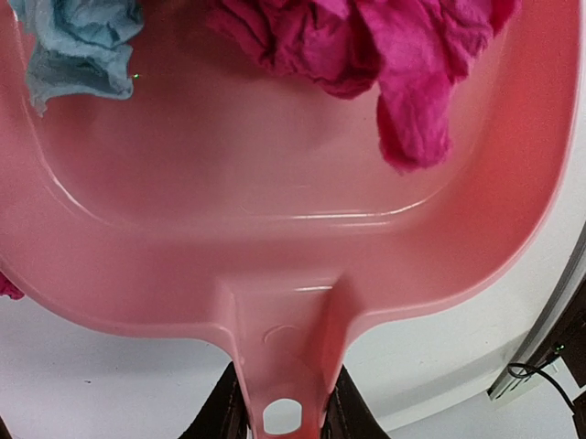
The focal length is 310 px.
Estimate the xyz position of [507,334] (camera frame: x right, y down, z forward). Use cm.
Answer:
(19.2, 10.3, 20.7)

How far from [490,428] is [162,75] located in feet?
1.714

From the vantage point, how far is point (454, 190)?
82 millimetres

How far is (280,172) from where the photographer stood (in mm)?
78

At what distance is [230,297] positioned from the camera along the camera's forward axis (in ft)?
0.216

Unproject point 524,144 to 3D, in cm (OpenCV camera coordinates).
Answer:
(6.2, -1.8, 6.2)

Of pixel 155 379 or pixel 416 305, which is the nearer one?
pixel 416 305

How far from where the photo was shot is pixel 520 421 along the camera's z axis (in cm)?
29.0

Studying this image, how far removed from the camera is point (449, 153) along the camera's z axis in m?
0.079

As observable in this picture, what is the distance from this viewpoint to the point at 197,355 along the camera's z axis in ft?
0.448

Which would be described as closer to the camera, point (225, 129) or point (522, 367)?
point (225, 129)

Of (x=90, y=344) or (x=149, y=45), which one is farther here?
(x=90, y=344)

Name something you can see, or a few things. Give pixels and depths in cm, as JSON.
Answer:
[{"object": "pan", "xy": [276, 210], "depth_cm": 8.3}]

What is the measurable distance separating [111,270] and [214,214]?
0.030 m

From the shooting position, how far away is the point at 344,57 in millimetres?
50

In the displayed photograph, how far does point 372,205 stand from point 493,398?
46.4cm

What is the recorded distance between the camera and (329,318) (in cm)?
6.9

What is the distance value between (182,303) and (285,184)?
39 mm
